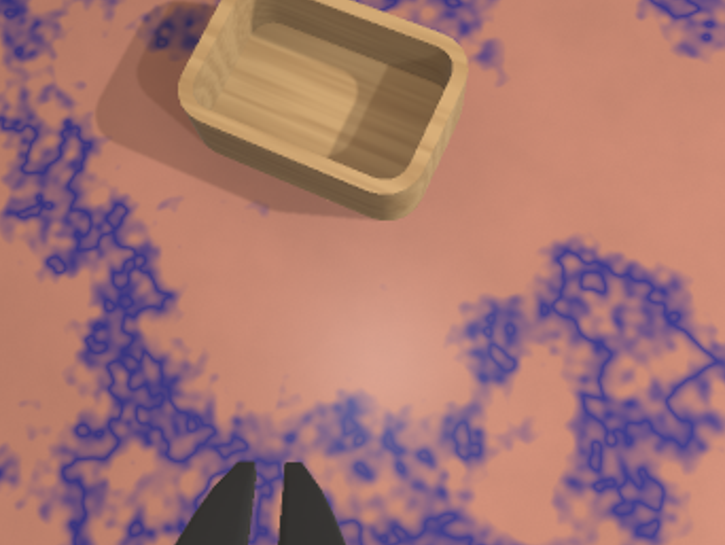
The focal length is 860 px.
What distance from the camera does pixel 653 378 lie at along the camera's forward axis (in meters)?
0.36

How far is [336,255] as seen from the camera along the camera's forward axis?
37.9 centimetres

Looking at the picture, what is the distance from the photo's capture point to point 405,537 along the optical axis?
350 mm

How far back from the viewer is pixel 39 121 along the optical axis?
40.1cm

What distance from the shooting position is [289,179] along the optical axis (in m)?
0.38

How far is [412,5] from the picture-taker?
15.98 inches

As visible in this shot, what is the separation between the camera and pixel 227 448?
36.1cm

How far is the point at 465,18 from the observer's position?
40.3 cm

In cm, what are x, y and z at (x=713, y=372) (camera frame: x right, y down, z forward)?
(14.2, 4.0, 36.0)
